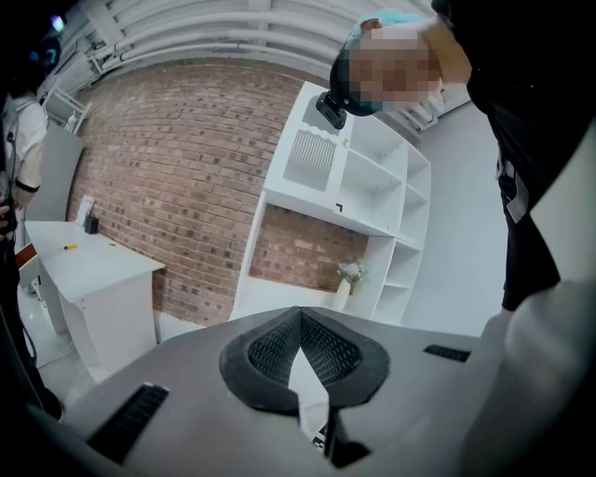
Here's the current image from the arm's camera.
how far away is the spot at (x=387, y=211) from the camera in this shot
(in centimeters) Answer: 75.8 cm
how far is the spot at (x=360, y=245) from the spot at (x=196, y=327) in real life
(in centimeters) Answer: 130.9 cm
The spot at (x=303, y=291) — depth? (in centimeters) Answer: 82.0 cm
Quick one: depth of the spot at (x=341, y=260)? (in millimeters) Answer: 954 mm
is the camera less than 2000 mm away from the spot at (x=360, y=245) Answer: Yep
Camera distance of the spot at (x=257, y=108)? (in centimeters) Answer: 76.8 cm
